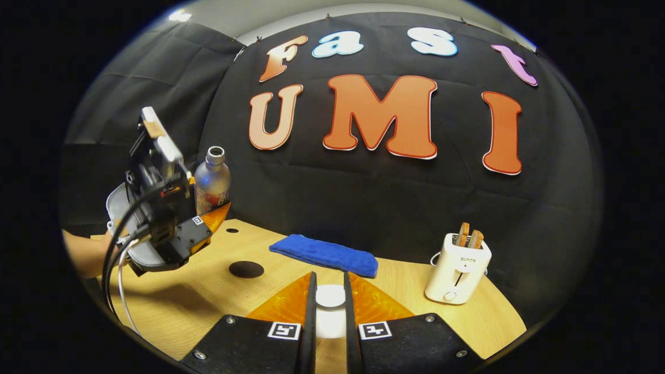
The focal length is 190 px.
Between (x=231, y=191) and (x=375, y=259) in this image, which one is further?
(x=231, y=191)

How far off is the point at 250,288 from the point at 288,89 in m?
0.793

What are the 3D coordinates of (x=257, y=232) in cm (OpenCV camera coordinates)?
(-32.1, 21.7, 71.6)

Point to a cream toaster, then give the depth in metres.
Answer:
(458, 261), 0.282 metres

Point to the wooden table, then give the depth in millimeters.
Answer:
(199, 304), 220 millimeters

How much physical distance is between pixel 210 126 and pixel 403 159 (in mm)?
1052

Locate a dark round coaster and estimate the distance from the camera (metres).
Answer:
[246,269], 0.419 metres

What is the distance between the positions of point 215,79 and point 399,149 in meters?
1.214

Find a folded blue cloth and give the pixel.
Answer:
(324,254)

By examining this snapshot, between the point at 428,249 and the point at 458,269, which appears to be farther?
the point at 428,249

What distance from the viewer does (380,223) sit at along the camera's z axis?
563 millimetres

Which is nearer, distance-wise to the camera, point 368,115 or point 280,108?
point 368,115

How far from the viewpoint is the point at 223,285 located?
1.037 ft

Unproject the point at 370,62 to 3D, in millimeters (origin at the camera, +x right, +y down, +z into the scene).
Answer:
(141, -513, 512)

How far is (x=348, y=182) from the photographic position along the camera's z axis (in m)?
0.587

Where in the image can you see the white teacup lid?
(330,297)

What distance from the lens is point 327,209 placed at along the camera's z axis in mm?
628

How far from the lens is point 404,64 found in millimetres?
460

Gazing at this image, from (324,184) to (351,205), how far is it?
0.392 feet

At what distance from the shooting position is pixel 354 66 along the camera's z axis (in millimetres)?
539

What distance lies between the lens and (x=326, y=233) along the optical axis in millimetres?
645

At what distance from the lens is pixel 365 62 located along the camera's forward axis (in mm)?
520
